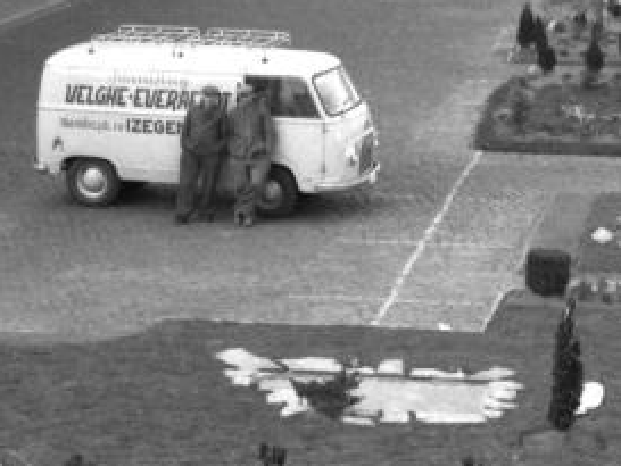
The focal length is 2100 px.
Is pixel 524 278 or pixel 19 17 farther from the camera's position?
pixel 19 17

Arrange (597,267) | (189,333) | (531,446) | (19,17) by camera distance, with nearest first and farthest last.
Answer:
1. (531,446)
2. (189,333)
3. (597,267)
4. (19,17)

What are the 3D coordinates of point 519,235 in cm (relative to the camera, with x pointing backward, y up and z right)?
(-2177, -2, 213)

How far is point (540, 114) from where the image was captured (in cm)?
2855

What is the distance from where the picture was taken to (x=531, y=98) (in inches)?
1172

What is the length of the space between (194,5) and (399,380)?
2977 cm

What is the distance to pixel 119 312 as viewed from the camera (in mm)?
18497

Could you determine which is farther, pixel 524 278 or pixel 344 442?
pixel 524 278

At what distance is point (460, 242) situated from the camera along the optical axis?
21437 mm

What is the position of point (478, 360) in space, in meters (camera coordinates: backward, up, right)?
(-16.07, -0.96, 1.26)

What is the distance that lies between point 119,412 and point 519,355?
339 cm

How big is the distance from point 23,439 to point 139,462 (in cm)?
94

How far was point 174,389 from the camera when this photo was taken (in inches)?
596

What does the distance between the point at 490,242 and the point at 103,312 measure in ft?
15.5

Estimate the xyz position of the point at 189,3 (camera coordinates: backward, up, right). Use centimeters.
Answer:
(-4505, 495, -258)

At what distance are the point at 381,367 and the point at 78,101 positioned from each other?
8.32 m

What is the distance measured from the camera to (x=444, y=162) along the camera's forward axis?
26006 mm

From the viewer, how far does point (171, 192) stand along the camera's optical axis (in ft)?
78.7

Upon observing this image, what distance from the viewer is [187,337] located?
16.7 meters

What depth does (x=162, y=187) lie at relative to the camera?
79.2 ft

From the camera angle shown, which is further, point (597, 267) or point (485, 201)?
point (485, 201)

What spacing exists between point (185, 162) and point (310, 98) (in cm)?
150

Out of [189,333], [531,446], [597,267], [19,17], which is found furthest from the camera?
[19,17]
